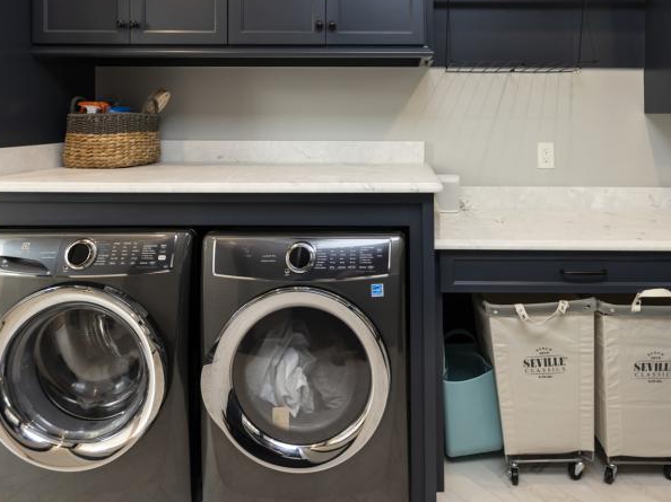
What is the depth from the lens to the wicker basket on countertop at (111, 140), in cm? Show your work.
Edges: (63, 140), (160, 140)
Actual size across the view ≈ 36.7 cm
Size in pixels = 160 − 63 = 97 px
Focal length ≈ 520 px
Depth = focal length × actual size / size in pixels = 520 × 36.7 / 97 = 196.7 cm
